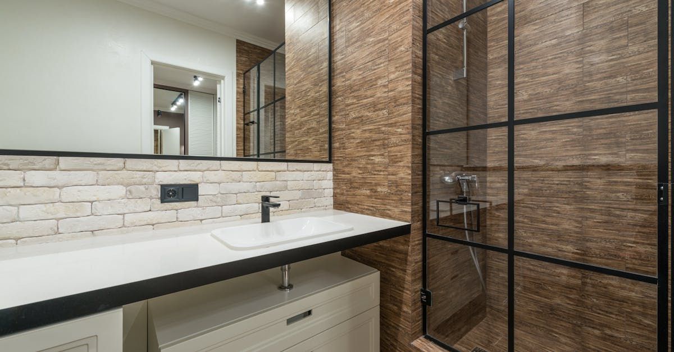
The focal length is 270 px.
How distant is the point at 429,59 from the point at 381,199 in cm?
87

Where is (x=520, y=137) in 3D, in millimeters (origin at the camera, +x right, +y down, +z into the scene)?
(831, -173, 1207)

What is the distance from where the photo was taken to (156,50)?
134cm

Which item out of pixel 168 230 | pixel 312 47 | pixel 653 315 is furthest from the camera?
pixel 312 47

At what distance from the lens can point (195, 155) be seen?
143cm

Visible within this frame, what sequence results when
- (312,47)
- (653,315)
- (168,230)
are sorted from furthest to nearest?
(312,47)
(168,230)
(653,315)

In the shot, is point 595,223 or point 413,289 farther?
point 413,289

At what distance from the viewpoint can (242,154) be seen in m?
1.60

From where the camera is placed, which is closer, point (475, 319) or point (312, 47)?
point (475, 319)

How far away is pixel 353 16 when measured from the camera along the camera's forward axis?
1.84 m

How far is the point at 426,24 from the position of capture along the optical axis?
154 cm

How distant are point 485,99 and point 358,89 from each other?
80 cm

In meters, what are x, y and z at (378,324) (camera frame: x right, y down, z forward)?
(0.24, 0.86, 1.55)

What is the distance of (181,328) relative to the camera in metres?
1.00

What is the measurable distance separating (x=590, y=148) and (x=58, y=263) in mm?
1920

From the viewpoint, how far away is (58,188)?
110 cm

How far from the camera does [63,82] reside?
112 centimetres

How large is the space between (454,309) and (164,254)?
1.46 meters

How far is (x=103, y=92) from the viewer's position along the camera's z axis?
47.1 inches

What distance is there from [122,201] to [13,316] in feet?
2.45

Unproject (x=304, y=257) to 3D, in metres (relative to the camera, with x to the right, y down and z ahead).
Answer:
(-0.13, 0.33, 1.06)

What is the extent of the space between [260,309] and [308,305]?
0.22m
